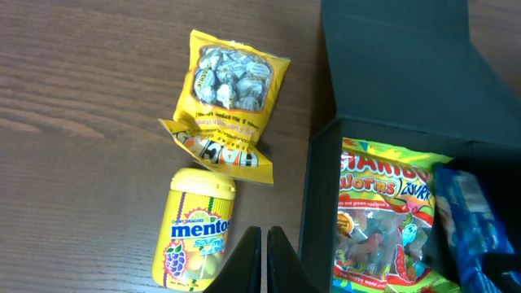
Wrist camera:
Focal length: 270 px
Measured end to end, the lid at column 203, row 182 is approximately 5.1 centimeters.
Looking at the yellow candy bag at column 236, row 73 and the lid at column 203, row 182, the camera sits closer to the lid.
Side to side, the width of the lid at column 203, row 182 is about 2.1 centimeters.
